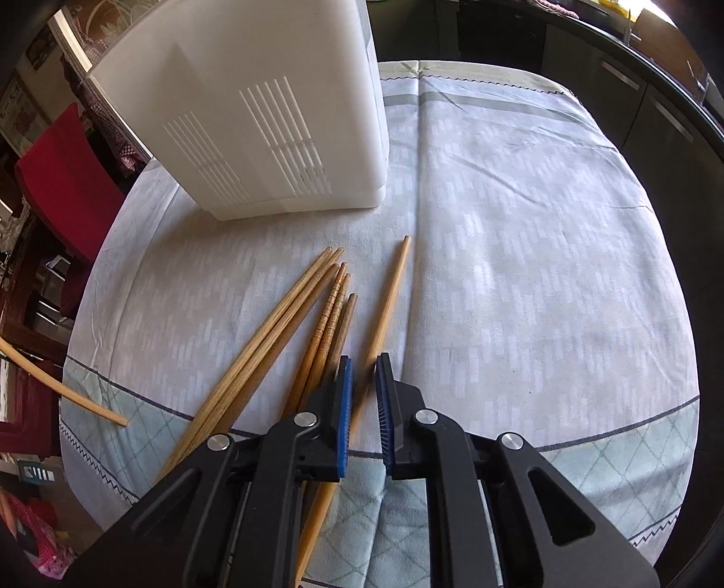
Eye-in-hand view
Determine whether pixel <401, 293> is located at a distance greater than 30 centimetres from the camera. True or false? False
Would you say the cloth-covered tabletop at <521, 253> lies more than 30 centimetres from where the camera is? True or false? False
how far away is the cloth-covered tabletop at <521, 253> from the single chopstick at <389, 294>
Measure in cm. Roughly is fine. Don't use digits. Eight centimetres
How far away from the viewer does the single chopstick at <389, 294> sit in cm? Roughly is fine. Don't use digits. Fourteen centimetres
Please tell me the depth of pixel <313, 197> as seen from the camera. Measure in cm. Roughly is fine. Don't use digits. Sixteen centimetres
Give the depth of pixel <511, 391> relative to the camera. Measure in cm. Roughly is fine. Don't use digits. Eleven centimetres
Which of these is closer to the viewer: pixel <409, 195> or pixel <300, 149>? Pixel <300, 149>
